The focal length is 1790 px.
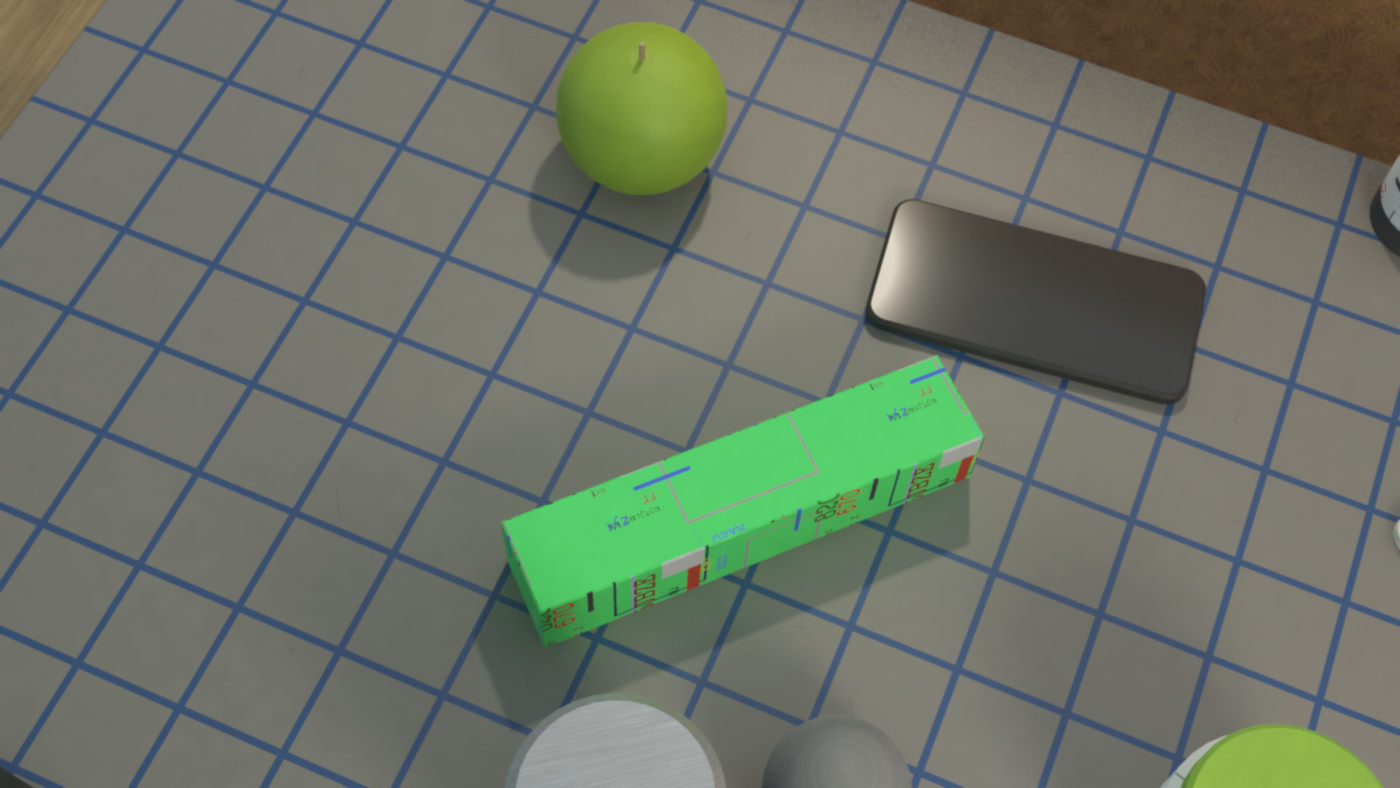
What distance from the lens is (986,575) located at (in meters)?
0.749

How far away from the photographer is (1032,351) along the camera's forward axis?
0.792 metres

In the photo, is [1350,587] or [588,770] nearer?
[588,770]

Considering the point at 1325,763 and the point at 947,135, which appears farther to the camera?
the point at 947,135

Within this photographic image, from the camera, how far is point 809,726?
66.9 centimetres

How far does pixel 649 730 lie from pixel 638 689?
4.80 inches

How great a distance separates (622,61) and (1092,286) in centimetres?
23.4

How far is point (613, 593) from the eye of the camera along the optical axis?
70.8cm

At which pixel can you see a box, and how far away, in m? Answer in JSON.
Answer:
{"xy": [740, 499], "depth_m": 0.719}

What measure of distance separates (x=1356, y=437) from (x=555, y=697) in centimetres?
36.7

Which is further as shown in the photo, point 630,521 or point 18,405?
point 18,405

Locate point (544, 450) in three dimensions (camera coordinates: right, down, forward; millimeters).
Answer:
(-67, 24, 770)

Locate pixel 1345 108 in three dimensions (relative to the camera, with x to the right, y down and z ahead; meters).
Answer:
(0.419, -0.186, 1.163)

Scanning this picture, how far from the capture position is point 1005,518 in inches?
29.99

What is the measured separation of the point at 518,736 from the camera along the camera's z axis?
0.710 metres

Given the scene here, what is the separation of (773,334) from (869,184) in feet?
0.311

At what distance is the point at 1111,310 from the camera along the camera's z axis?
2.635 feet

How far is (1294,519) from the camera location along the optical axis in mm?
766
